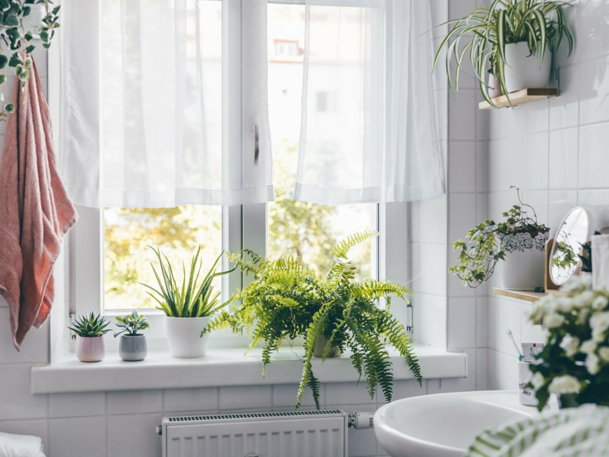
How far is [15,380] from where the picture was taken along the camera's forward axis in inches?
71.6

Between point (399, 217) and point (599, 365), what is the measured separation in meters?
1.41

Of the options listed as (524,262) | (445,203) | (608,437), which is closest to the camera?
(608,437)

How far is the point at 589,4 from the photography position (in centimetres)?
163

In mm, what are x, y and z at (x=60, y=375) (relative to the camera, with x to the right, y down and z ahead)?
(-661, 398, 1807)

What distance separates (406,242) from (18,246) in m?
1.21

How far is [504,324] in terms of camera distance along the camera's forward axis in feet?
6.65

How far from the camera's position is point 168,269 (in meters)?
2.04

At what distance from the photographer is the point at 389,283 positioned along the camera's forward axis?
1939 mm

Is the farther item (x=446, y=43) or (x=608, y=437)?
(x=446, y=43)

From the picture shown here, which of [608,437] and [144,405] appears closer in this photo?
[608,437]

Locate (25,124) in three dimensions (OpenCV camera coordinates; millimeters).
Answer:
(-738, -275, 1758)

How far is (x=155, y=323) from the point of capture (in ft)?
6.91

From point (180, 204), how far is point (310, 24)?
26.6 inches

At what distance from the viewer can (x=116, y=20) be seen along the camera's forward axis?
1.94 m

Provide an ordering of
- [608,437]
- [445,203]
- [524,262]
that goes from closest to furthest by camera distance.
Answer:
[608,437]
[524,262]
[445,203]

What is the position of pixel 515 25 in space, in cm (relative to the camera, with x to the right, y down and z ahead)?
(54, -52, 171)

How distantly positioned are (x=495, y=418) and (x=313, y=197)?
32.2 inches

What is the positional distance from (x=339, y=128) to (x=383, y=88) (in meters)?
0.18

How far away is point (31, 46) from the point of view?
1522 mm

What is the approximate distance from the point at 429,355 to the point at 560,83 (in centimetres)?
87

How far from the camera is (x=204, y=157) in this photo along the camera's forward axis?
1983 mm
